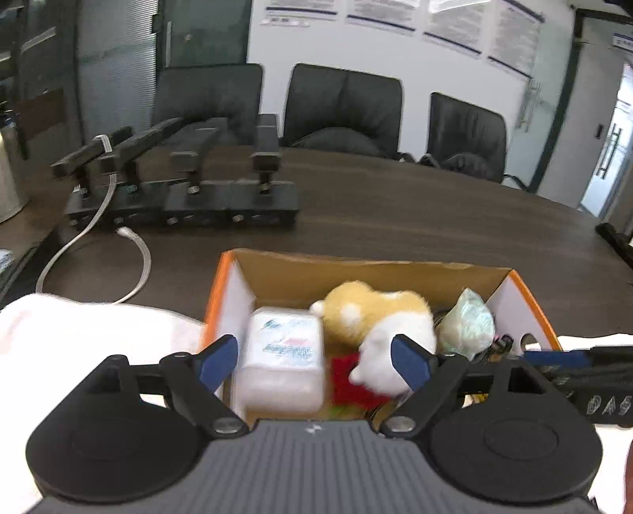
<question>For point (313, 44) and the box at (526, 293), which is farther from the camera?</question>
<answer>Point (313, 44) is further away.</answer>
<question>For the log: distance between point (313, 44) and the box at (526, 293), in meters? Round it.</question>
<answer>My estimate is 2.52 m.</answer>
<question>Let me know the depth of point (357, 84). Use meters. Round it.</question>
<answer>Point (357, 84) sits about 1.01 m away.</answer>
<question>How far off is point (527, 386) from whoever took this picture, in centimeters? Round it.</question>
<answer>I'd estimate 7 cm.</answer>
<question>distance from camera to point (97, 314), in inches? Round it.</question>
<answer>Its depth is about 10 in.</answer>
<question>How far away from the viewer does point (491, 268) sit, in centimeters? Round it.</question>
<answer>29 cm, roughly.</answer>
